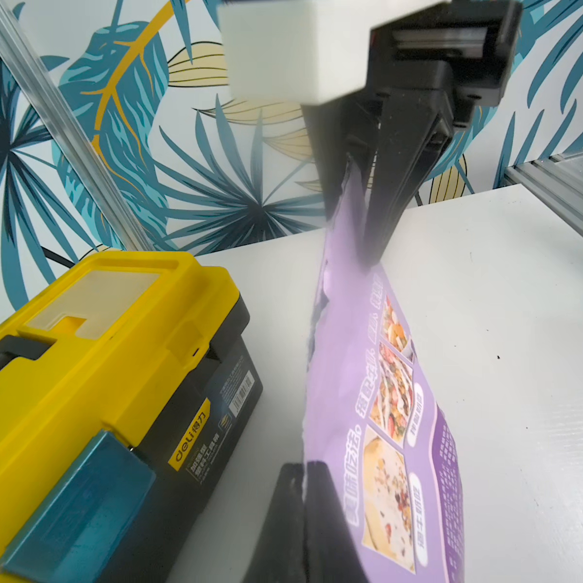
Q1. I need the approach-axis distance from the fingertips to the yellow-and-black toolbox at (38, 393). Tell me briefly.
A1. Close to 0.086 m.

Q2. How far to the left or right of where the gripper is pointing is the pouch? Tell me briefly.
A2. About 0.039 m to the right.

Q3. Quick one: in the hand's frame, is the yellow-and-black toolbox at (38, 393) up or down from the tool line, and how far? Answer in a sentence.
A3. It's 0.052 m down in the gripper's frame.

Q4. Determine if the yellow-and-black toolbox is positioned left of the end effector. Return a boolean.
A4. True

